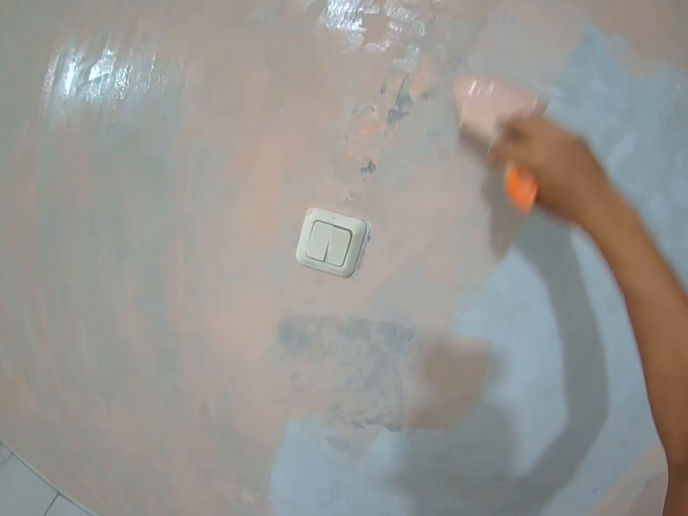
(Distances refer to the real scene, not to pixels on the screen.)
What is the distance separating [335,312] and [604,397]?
504 mm

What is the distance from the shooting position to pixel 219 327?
0.533 m

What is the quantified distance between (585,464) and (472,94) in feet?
2.466

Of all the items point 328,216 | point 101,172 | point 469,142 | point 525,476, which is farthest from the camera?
point 525,476

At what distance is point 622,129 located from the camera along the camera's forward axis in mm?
358

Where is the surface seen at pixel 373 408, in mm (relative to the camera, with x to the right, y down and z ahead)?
(44, 244, 540)

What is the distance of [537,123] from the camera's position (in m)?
0.276

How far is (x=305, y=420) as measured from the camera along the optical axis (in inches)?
22.48

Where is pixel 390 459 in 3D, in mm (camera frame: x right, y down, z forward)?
(76, 368, 574)

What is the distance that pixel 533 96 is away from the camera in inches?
14.47

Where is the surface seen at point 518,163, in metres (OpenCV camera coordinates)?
(0.154, -0.090, 0.288)

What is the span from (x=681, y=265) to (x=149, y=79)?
88.4 cm

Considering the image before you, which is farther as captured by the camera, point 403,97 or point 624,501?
point 624,501

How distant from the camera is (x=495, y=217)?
0.422 meters

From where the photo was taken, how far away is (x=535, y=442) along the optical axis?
520mm

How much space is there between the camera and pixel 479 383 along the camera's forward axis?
19.71 inches

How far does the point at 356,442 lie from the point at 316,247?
364 millimetres

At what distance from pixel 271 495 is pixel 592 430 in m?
0.708

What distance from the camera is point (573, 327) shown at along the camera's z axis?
0.449 m

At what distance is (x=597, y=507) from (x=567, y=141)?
0.938m

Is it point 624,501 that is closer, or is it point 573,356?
point 573,356

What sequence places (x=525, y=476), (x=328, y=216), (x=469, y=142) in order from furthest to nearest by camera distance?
1. (x=525, y=476)
2. (x=328, y=216)
3. (x=469, y=142)

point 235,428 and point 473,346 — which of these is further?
point 235,428
